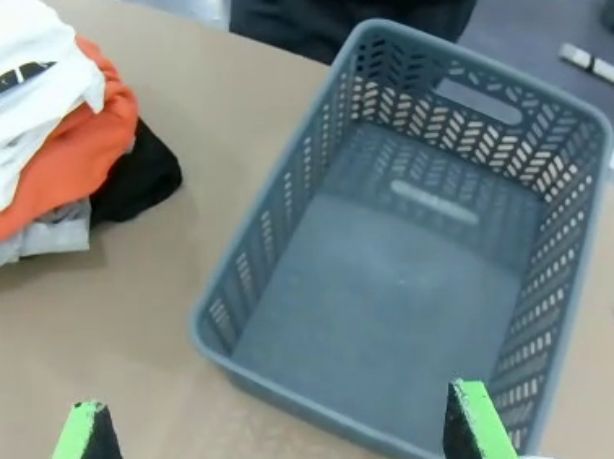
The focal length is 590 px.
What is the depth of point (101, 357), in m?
0.458
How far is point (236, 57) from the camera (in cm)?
59.0
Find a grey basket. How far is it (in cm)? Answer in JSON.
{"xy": [406, 257], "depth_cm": 50.2}
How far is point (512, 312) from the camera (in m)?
0.487
